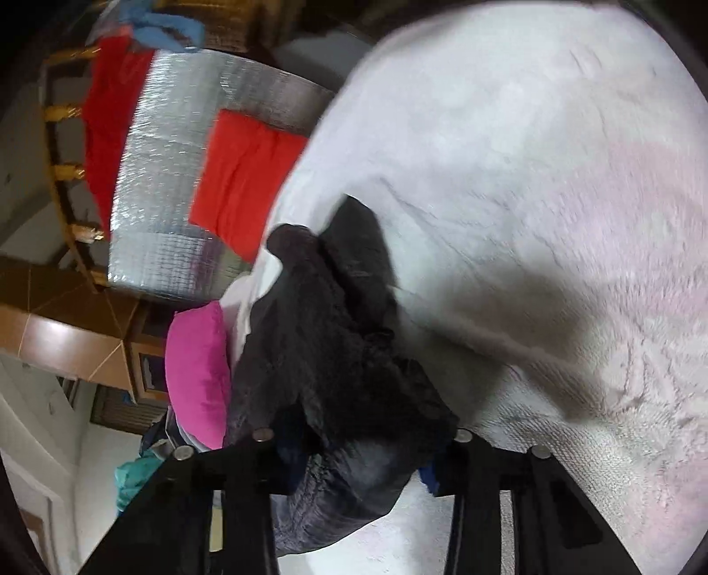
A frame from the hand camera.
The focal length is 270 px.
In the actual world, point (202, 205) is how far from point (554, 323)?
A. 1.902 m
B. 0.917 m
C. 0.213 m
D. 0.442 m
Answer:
B. 0.917 m
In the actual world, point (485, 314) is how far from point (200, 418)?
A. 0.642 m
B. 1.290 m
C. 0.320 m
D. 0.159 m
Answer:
A. 0.642 m
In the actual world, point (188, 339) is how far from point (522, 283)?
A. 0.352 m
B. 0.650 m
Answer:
B. 0.650 m
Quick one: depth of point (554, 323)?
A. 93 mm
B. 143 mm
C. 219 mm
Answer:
A. 93 mm
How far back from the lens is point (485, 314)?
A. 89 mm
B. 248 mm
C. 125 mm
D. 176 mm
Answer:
C. 125 mm
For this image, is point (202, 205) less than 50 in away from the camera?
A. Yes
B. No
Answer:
A. Yes
